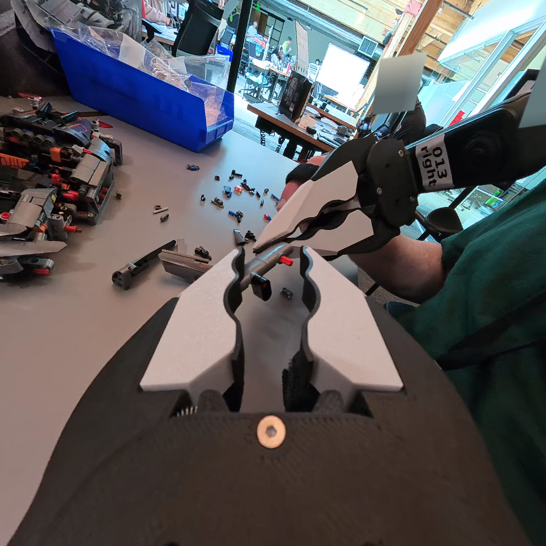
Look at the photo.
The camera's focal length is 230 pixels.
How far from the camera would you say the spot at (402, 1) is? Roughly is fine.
459 centimeters.
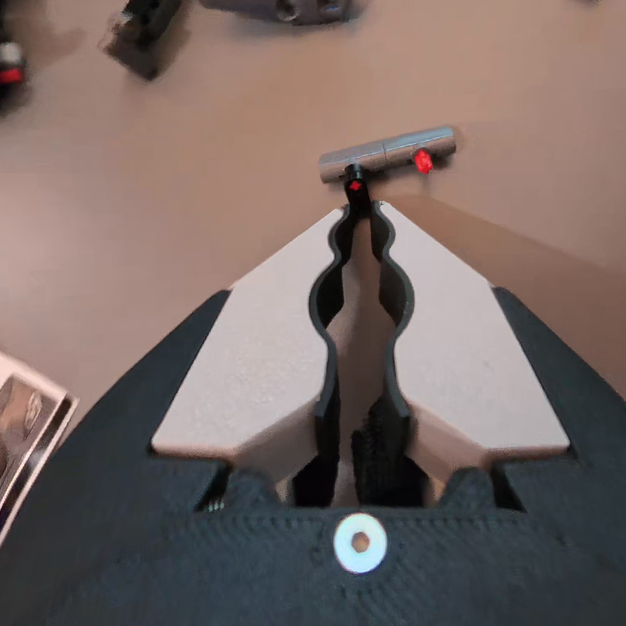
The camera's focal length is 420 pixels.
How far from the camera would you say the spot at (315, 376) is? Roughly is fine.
8 centimeters.
